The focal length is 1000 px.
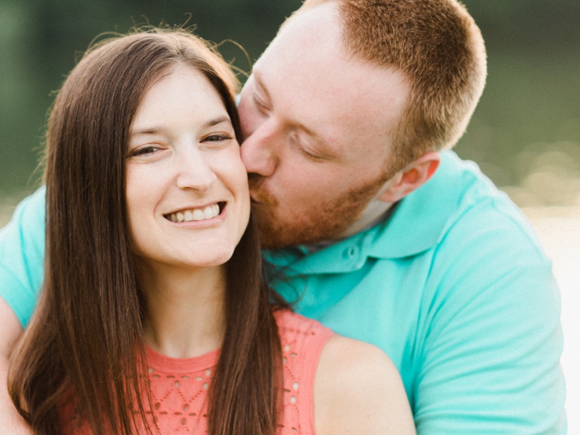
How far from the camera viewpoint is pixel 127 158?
235 centimetres

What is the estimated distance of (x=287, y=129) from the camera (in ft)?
9.60

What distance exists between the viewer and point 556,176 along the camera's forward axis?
50.5 feet

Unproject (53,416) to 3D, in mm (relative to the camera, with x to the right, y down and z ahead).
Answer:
(-603, 508, 2508)

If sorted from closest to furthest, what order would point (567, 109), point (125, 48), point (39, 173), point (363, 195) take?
point (125, 48) < point (363, 195) < point (39, 173) < point (567, 109)

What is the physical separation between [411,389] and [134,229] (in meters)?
0.90

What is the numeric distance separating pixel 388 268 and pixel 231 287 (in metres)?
0.49

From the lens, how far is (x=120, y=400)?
2.43 m

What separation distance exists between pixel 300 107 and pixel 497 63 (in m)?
27.4

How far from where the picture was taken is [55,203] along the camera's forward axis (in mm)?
2440

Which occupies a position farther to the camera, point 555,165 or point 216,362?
point 555,165

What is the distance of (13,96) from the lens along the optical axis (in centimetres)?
2711

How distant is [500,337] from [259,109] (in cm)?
95

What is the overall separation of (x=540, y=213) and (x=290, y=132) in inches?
413

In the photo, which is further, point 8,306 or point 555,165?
point 555,165

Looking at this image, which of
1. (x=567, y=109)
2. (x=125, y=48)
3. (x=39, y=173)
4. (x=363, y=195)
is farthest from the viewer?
(x=567, y=109)

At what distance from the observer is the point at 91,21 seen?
1017 inches

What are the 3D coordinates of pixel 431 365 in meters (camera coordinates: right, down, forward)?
(0.37, 0.39, 2.66)

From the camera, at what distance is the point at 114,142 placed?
2335mm

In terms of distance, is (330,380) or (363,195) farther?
(363,195)

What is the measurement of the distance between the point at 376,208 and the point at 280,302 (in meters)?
0.52

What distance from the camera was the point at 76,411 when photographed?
8.25 feet

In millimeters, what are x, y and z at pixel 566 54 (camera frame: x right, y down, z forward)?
(8169, -4805, 30841)
